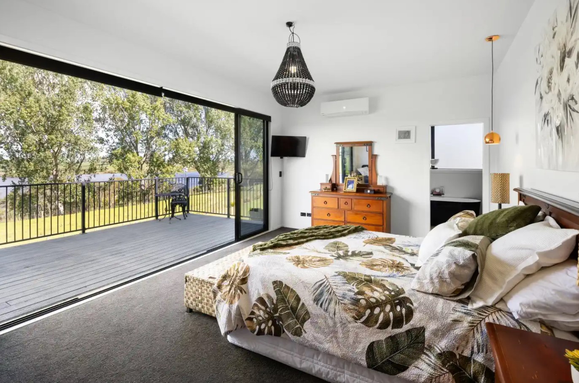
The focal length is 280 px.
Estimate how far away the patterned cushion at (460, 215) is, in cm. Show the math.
Edges: (448, 219), (476, 216)
Physical size ≈ 24.6 cm
Size in pixels = √((476 - 448)² + (219 - 216)²) = 28 px
Distance = focal length · physical size / size in pixels = 280 · 24.6 / 28 = 246.0 cm
